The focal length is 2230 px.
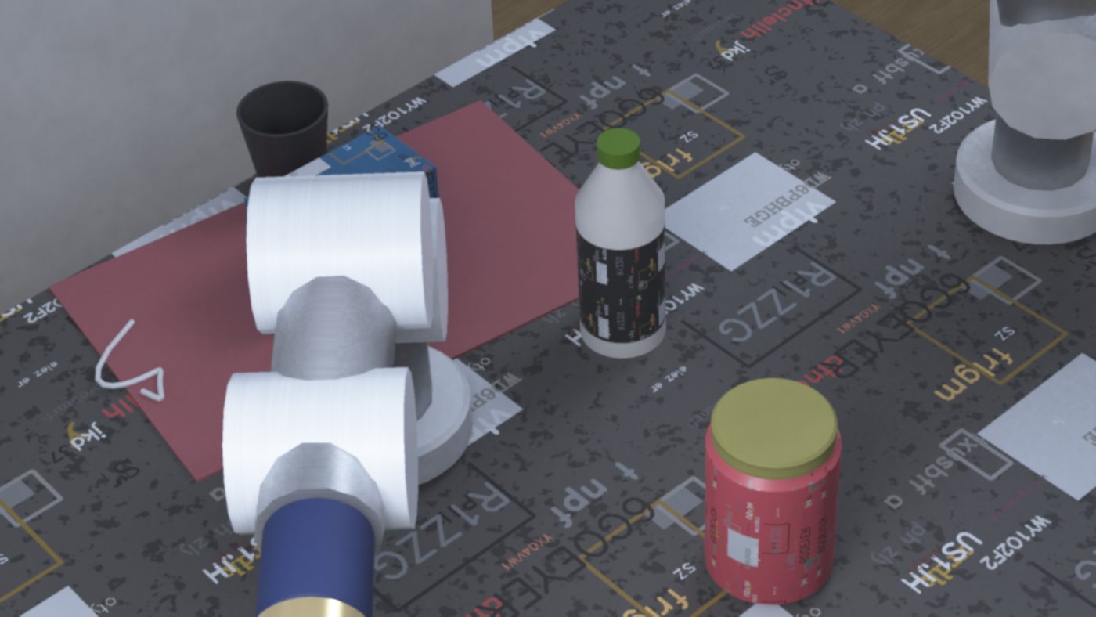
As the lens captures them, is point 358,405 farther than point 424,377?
No

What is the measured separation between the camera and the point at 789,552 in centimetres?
142.8

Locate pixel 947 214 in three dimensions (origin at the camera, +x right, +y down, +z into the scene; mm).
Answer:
(314, -74, 1753)

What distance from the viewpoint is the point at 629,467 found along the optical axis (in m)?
1.566

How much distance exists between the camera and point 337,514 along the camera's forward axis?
4.049 ft

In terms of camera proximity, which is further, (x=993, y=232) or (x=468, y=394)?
(x=993, y=232)

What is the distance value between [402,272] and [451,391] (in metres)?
0.267

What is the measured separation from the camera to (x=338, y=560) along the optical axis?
47.57 inches

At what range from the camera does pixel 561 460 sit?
1574mm

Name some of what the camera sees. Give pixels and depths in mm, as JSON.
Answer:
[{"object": "bottle", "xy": [621, 251], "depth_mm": 1578}, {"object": "cup", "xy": [283, 126], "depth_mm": 1798}]

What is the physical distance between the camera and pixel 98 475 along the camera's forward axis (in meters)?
1.582

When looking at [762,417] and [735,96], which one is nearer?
[762,417]

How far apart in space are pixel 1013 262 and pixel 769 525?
0.407 m

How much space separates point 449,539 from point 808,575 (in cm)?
24.8

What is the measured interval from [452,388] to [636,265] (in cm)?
15.7

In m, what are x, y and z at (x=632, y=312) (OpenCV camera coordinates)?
(0.062, 0.003, 1.618)

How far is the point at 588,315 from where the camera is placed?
1.636 metres

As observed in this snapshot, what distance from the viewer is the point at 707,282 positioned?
5.598 feet
